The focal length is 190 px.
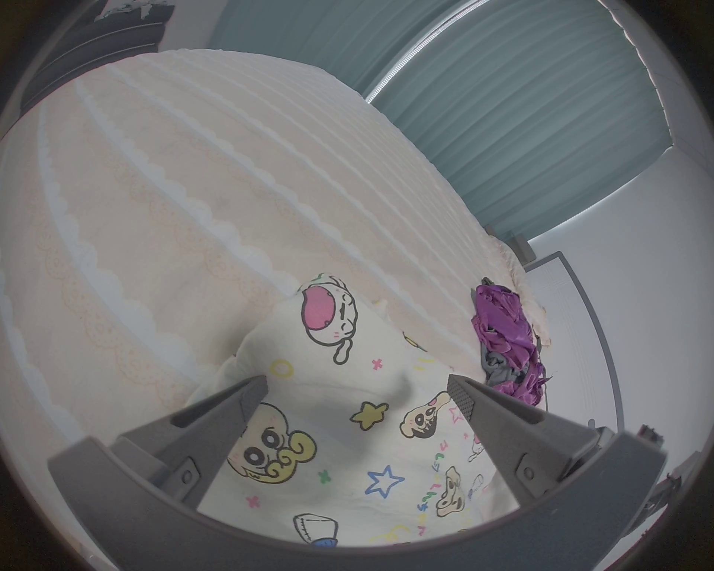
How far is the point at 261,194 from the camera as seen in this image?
0.496 feet

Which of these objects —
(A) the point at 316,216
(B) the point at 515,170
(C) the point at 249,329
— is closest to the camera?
(C) the point at 249,329

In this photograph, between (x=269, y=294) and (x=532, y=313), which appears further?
(x=532, y=313)

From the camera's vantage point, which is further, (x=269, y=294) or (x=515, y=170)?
(x=515, y=170)

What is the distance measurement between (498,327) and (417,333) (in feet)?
0.712

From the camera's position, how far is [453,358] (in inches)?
9.33

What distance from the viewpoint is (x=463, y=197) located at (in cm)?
137.5

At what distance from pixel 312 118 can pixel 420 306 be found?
1.237ft

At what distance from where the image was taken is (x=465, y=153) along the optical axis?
1112mm

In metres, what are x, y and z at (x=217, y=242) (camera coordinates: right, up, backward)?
(-0.093, 0.029, -0.112)

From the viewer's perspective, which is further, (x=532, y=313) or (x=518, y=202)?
(x=518, y=202)

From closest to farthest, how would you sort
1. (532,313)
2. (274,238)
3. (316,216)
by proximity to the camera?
(274,238) → (316,216) → (532,313)

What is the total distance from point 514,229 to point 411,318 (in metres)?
1.935

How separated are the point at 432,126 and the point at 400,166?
1.056 m

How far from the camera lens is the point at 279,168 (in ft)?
0.586

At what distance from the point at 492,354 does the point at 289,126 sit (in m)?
0.499

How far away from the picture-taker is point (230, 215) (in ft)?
0.412

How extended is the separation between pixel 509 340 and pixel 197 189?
1.504ft

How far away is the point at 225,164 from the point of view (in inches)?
5.41

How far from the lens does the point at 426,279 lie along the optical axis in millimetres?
274

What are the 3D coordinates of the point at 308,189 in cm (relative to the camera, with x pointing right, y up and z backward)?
(-5.1, 10.3, -19.2)

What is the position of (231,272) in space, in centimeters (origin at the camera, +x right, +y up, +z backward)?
(-8.0, 0.8, -11.2)

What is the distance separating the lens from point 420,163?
690 mm
